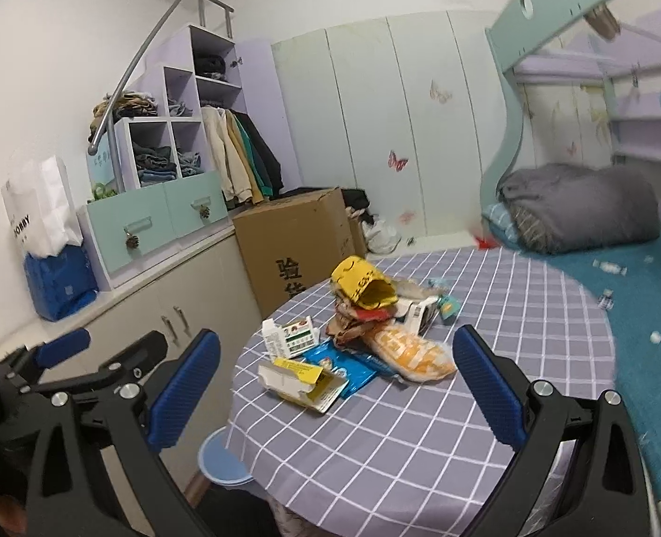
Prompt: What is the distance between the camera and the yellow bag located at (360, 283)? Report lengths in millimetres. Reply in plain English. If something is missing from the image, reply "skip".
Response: The yellow bag located at (360, 283) sits about 369 mm away.

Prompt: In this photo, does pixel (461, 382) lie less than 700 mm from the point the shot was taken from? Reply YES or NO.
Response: YES

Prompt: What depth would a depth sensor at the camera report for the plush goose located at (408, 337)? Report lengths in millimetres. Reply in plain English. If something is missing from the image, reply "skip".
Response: skip

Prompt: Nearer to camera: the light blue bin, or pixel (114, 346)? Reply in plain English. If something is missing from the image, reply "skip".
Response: Pixel (114, 346), by the look of it.

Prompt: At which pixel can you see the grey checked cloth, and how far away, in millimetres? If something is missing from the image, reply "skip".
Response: (499, 332), 338 mm

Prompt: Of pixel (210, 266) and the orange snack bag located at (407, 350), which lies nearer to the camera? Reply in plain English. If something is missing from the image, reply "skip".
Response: The closer one is the orange snack bag located at (407, 350).

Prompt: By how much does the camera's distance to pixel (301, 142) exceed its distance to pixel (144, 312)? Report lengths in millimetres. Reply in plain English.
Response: Around 956 mm deeper.

